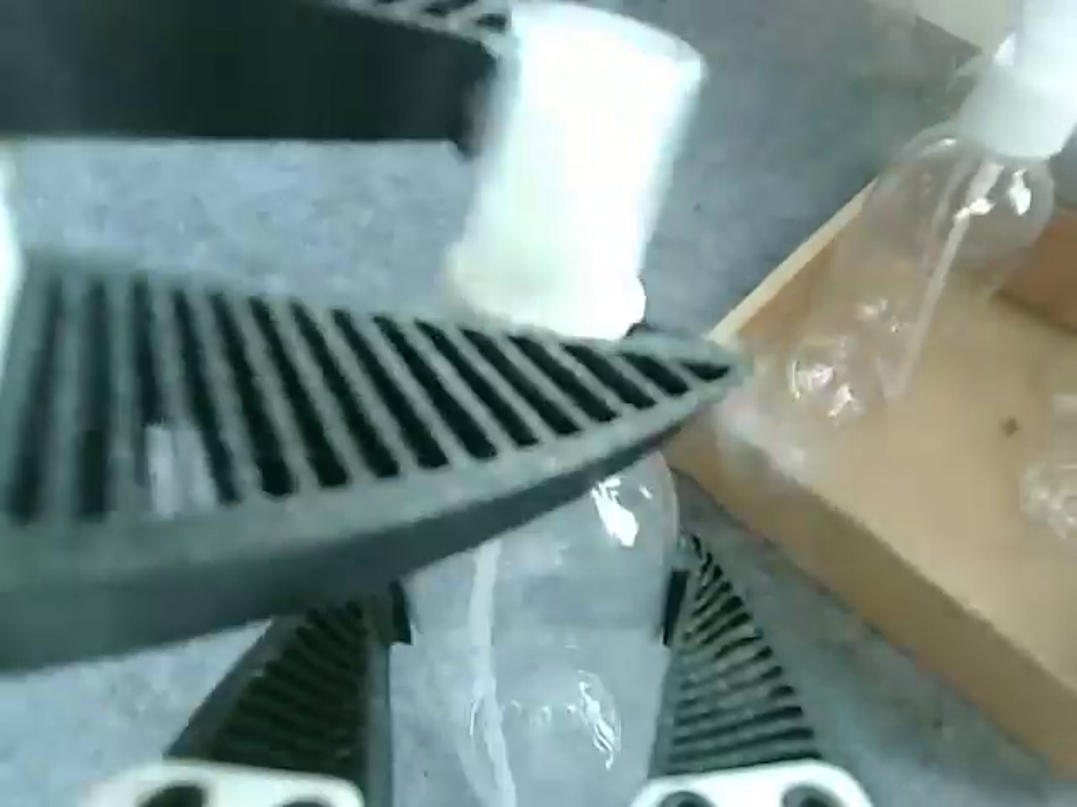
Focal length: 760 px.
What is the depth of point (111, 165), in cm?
29.4
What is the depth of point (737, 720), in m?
0.08
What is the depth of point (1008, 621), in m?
0.22
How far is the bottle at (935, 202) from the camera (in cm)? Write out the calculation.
Physical span ≈ 4.1 cm
Edges: (891, 165), (1012, 267)
Apparent span = √((1012 − 891)² + (267 − 165)²) = 158 px
Depth = focal length × physical span / apparent span = 760 × 4.1 / 158 = 19.7 cm
